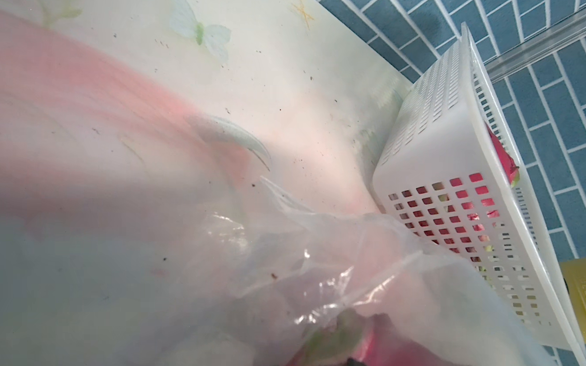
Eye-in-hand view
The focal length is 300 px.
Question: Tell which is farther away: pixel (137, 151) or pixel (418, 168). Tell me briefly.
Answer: Looks like pixel (418, 168).

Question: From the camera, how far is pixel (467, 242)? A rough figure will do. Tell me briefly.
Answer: It's roughly 23 cm from the lens.

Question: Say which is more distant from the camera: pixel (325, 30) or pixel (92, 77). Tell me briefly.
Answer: Pixel (325, 30) is the farther one.

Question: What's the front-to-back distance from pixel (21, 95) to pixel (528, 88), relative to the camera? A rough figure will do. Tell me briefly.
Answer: Looks like 44 cm.

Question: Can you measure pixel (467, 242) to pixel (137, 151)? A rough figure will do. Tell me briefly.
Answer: Straight line: 24 cm.

